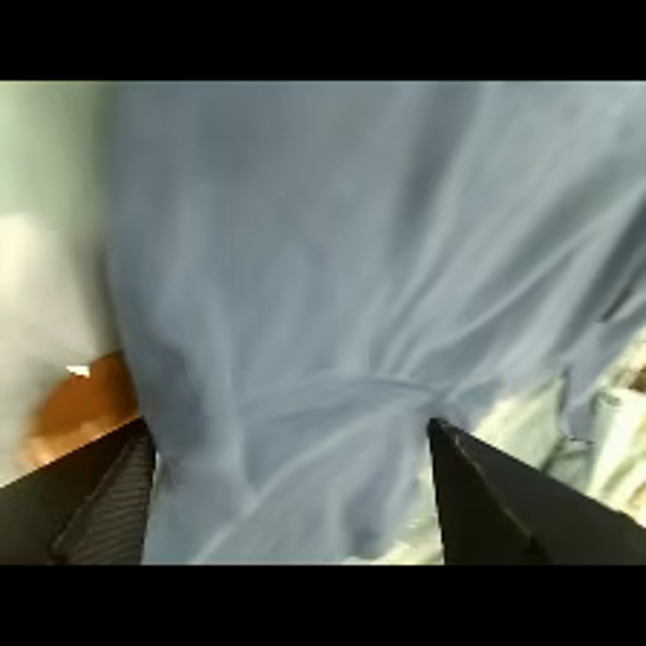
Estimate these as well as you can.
Give me the direct distance from the point at (113, 327) to the point at (79, 292). Answer in centimetres. Reply in plain English. Best guess: 1.5 centimetres.
For the point at (79, 292) and the point at (635, 206), which is farther from the camera? Reply in plain English. The farther one is the point at (635, 206).
I want to know how far the point at (113, 327) is from the camera. Answer in centimetres. Reply in plain English. Around 15.6 centimetres.
What is the depth value of the point at (36, 410)? Answer in centimetres. Reply in plain English. Depth: 15.1 centimetres.
How far does the camera sit from the point at (621, 113)? Answer in centimetres. Reply in plain English. The point at (621, 113) sits about 30.2 centimetres away.
